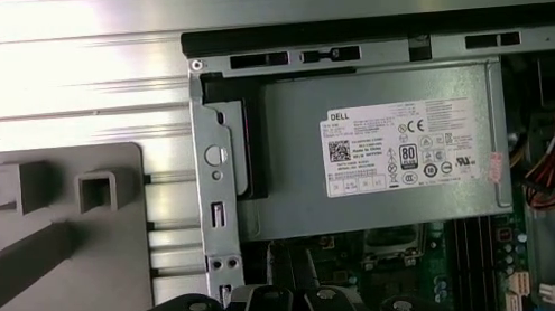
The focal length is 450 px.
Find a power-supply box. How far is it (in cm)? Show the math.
Pixel: (385, 142)
Opposite edges: (263, 159), (506, 132)
Span in the image = √((506 - 263)² + (159 - 132)²) = 244 px
Physical span ≈ 12.3 cm
Depth = focal length · physical span / span in the image = 450 · 12.3 / 244 = 22.7 cm
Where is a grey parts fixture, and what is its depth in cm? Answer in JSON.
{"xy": [38, 217], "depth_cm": 36.1}
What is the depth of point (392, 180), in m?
0.219
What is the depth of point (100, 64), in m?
0.368
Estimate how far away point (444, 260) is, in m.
0.365
